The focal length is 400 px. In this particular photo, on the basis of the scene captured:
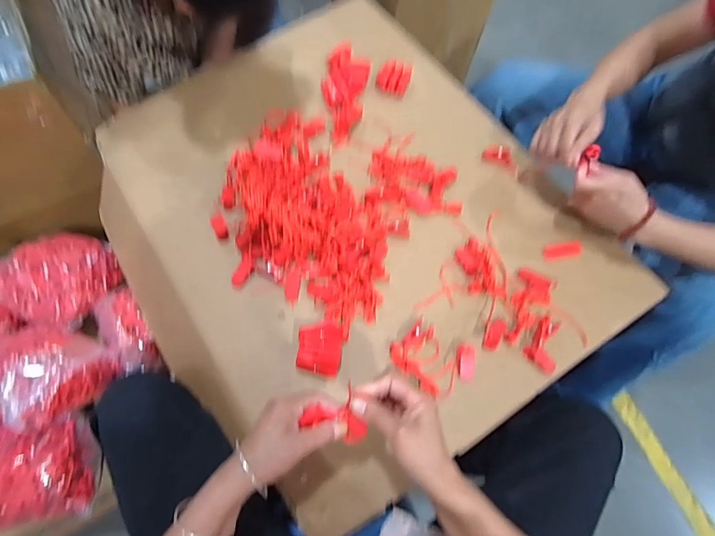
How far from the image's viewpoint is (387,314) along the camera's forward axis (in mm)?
607

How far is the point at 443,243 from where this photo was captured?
0.66 m

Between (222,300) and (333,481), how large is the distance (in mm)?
305

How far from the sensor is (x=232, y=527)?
0.38 meters

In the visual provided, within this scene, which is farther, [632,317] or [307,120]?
[307,120]

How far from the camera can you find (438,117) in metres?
0.77

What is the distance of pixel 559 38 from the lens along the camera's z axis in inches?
58.19

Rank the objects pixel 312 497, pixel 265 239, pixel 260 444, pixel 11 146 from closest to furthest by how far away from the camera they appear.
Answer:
pixel 260 444 < pixel 312 497 < pixel 265 239 < pixel 11 146

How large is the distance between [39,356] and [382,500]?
0.56m

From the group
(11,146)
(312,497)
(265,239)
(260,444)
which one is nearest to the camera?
(260,444)

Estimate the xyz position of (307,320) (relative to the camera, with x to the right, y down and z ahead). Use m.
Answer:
(-0.078, 0.081, 0.600)

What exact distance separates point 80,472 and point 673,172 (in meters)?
1.16

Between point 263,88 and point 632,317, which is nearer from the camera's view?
point 632,317

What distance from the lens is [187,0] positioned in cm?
54.2

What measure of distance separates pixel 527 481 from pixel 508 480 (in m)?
0.03

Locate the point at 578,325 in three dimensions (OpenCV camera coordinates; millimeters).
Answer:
(325, 87, 617)

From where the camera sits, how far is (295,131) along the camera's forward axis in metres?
0.71

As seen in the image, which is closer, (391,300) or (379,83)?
(391,300)

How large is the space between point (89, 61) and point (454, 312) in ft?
2.58

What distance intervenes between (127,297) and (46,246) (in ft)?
0.60

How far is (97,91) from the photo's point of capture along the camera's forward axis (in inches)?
29.44

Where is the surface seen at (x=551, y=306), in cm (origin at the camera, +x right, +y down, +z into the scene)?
(29.1, 6.0, 62.9)

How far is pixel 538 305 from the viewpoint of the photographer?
629 millimetres
